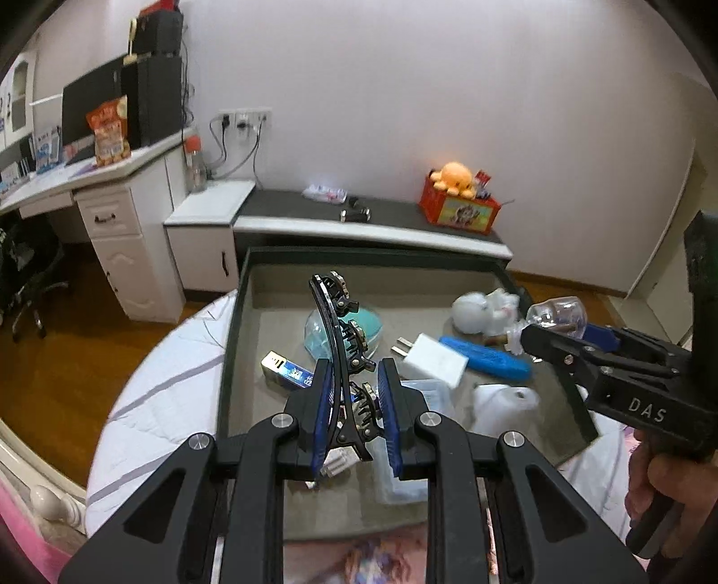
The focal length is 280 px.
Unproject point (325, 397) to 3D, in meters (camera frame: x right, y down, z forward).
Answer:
(-0.010, 0.036, 0.094)

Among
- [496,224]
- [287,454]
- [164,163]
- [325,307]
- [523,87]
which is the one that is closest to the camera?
[287,454]

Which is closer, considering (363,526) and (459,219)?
(363,526)

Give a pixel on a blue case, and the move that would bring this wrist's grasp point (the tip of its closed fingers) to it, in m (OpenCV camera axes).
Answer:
(486,356), offset (0.130, 0.024, 0.110)

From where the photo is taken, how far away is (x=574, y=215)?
1329mm

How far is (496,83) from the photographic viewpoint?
85.7 cm

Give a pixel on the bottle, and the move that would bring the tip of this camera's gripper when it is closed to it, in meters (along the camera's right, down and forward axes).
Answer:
(557, 314), offset (0.134, -0.022, 0.013)

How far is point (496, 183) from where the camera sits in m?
1.228

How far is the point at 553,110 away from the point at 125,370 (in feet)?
7.733

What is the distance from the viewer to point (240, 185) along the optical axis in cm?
111.9

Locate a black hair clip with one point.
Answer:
(340, 324)

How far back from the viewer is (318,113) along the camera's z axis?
3.229 feet

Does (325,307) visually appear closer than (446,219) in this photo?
Yes

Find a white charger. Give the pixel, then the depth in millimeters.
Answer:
[433,359], 220 millimeters

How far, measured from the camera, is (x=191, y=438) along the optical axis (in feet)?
0.211

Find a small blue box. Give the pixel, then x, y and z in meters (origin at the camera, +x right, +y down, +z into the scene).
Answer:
[287, 370], at (-0.049, 0.056, 0.199)

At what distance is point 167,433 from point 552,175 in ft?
5.954

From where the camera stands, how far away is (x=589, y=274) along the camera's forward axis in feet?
5.554

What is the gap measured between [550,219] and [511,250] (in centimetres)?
35.3

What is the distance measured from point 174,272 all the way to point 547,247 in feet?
7.075

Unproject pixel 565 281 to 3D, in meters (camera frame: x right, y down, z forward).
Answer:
(1.700, -0.114, 1.726)

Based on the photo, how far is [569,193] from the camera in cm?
122.5
